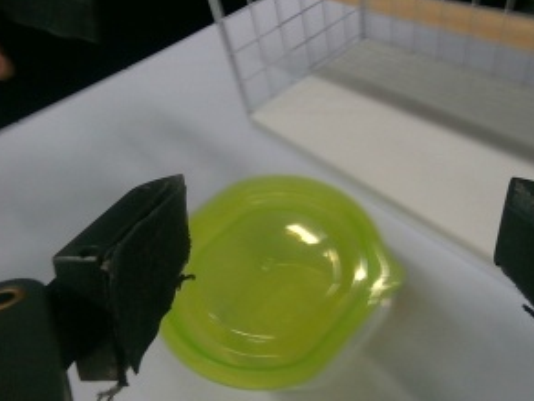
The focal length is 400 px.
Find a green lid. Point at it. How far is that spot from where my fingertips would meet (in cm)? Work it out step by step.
Where the fingertips would meet: at (334, 204), depth ≈ 11.2 cm
Green lid: at (297, 271), depth ≈ 18.3 cm
Forward = object depth − fingertip depth = 18.3 − 11.2 = 7.1 cm
Right of the fingertips ≈ -1.1 cm
Down from the fingertips ≈ 3.5 cm
Total distance = √(forward² + right² + down²) = √(7.1² + (-1.1)² + 3.5²) = 8.0 cm
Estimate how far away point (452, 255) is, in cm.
23.7
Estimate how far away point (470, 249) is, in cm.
22.5
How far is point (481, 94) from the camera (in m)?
0.311
